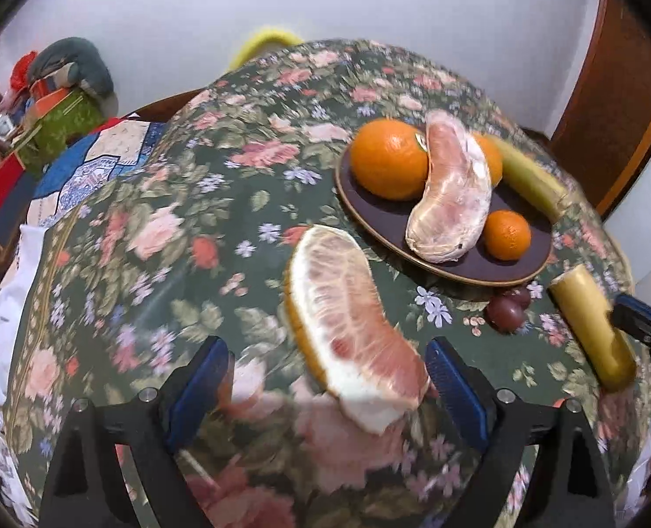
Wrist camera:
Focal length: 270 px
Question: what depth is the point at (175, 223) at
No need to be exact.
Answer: 162 millimetres or so.

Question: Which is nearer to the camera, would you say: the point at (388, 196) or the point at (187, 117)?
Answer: I'd say the point at (388, 196).

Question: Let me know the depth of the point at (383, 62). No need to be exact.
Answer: I'd estimate 412 millimetres.

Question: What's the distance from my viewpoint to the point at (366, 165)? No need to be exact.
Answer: The point at (366, 165) sits about 170 millimetres away.

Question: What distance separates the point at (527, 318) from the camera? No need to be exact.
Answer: Roughly 142 millimetres.

